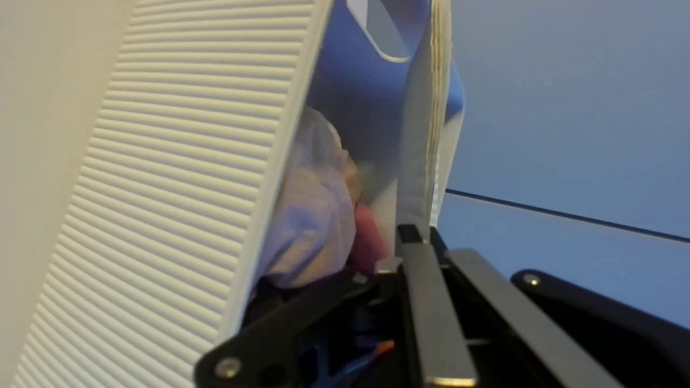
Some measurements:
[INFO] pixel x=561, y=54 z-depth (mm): 643
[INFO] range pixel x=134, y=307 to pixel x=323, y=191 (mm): 177
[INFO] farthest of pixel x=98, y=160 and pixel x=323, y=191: pixel x=323, y=191
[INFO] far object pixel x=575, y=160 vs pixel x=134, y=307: pixel x=575, y=160
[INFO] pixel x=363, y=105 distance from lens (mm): 470
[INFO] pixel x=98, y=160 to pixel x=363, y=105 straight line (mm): 298
